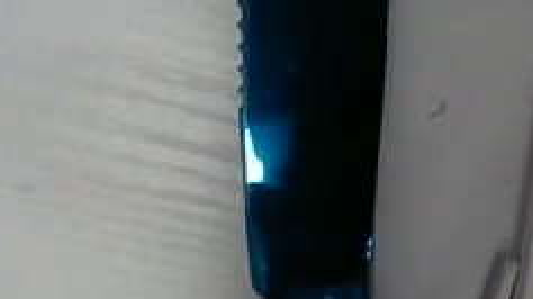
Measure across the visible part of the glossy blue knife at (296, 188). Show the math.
True span ≈ 1.9 cm
Edge pixels: (244, 187), (375, 192)
Apparent span = √((375 - 244)² + (192 - 187)²) = 131 px
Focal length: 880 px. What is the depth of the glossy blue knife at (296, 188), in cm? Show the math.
Distance from the camera = focal length × true span / apparent span = 880 × 1.9 / 131 = 12.8 cm
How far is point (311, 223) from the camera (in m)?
0.131
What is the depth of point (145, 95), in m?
0.125
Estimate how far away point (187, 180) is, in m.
0.132
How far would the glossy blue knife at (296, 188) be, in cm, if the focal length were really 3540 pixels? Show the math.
Distance from the camera = focal length × true span / apparent span = 3540 × 1.9 / 131 = 51.3 cm
